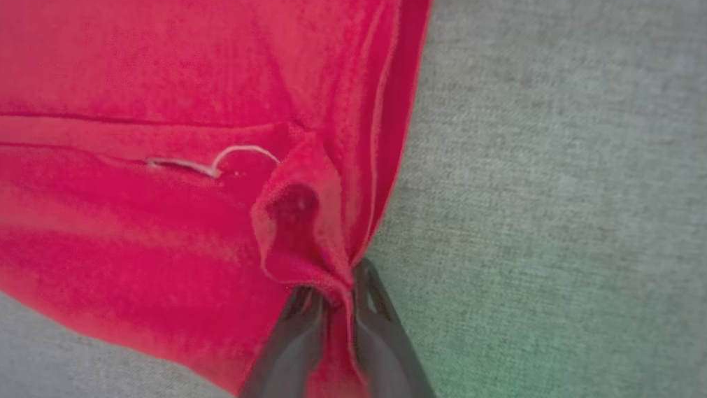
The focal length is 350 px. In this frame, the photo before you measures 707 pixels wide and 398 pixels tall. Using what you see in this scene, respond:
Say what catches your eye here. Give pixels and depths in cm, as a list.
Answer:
- red garment [96,61]: 9.2 cm

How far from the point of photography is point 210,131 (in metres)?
0.089

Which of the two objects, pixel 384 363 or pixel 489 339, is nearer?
pixel 384 363

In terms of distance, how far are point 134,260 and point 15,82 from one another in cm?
6.5

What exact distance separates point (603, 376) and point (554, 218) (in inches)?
1.62

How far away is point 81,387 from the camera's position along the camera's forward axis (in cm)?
10.8

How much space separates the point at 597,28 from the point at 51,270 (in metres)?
0.161

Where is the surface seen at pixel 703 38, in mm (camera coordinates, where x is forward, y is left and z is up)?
(80, -80, 37)

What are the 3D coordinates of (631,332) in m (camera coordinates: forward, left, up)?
(0.085, -0.067, -0.032)

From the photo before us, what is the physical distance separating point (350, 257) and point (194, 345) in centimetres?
5.1

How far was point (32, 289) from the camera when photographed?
98mm

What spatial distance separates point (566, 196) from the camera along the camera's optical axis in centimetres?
8.5

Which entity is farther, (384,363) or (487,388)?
(487,388)

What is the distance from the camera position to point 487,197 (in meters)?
0.087

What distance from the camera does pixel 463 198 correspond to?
8.8 centimetres

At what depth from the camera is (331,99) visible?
84 millimetres

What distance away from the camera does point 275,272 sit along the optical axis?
3.47 inches

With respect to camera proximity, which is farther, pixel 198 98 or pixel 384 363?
pixel 198 98
